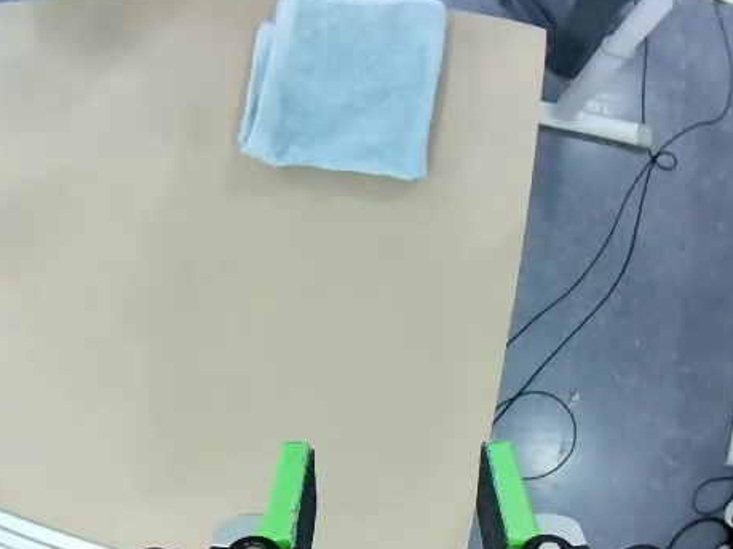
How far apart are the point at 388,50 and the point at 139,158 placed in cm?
26.5

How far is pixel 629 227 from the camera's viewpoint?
4.501ft

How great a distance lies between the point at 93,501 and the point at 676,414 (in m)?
1.373

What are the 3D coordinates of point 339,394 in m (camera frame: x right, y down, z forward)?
(-0.025, 0.110, 0.522)

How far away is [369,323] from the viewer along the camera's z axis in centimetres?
52.4

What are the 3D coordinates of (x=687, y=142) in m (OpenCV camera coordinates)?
(0.858, -0.370, 1.373)

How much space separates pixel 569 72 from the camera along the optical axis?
4.462 ft

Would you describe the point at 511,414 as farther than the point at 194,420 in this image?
Yes

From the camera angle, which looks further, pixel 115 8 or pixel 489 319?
pixel 115 8

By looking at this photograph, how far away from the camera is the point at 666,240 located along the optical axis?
1.364 meters

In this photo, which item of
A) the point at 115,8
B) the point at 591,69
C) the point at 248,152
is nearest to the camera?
the point at 248,152

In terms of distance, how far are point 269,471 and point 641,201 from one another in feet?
4.027

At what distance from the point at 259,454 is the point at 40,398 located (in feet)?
0.817

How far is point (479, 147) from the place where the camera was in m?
0.529

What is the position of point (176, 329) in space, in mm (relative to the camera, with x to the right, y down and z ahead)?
(-182, 51, 534)

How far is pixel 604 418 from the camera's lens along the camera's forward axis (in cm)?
135.1

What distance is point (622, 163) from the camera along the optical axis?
54.38 inches

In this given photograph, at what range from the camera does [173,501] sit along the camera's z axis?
525mm

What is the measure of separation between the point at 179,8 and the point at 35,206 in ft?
0.851

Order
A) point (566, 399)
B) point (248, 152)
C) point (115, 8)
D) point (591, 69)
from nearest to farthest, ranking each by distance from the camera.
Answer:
point (248, 152) → point (115, 8) → point (591, 69) → point (566, 399)

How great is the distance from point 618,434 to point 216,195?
1.226 m

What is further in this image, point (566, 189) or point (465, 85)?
point (566, 189)

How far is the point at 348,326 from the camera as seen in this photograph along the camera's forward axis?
20.67 inches
